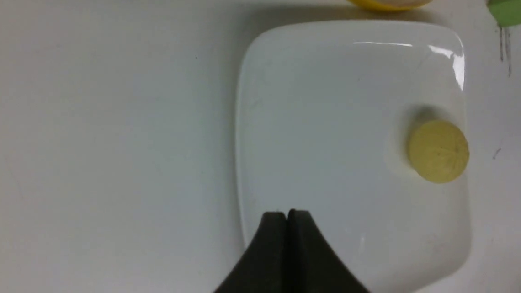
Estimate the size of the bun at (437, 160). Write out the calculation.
Real span ≈ 5.6 cm
Endpoints: (434, 119), (440, 183)
Apparent span = √((440 − 434)² + (183 − 119)²) = 64 px
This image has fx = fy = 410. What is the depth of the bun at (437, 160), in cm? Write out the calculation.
Depth = focal length × real span ÷ apparent span = 410 × 5.6 ÷ 64 = 35.9 cm
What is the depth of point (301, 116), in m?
0.320
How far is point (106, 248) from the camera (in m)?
0.256
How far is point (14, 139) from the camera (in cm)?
23.0
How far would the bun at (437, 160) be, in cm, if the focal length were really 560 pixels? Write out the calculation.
Depth = focal length × real span ÷ apparent span = 560 × 5.6 ÷ 64 = 49.0 cm
